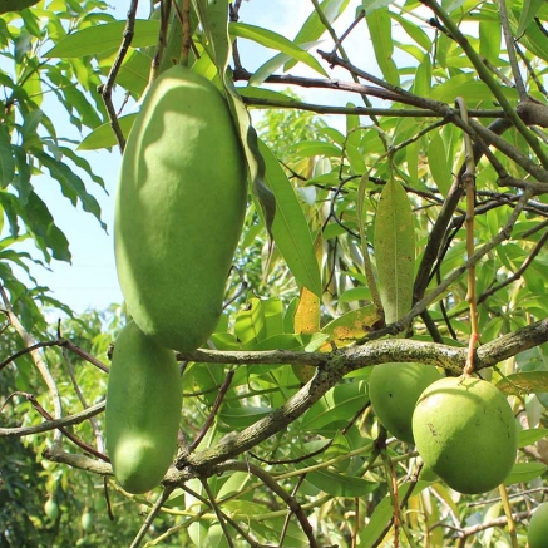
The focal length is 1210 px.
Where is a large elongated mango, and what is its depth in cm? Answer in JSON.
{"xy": [179, 210], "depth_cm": 68.8}
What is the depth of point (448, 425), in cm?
86.9
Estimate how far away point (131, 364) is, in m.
0.79
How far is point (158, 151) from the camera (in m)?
0.70
